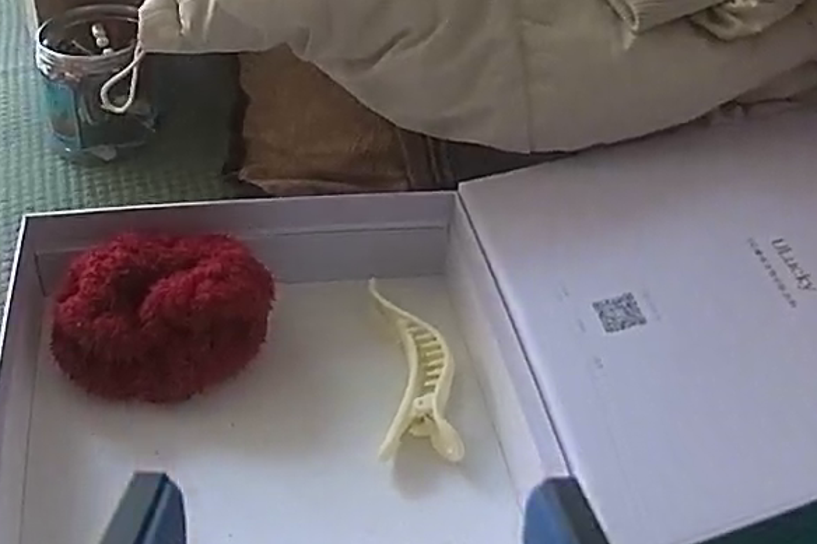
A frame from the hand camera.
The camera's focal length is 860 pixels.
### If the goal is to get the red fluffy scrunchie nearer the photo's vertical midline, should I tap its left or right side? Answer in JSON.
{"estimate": "left"}

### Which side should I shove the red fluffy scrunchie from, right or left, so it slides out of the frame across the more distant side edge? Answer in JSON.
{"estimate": "left"}

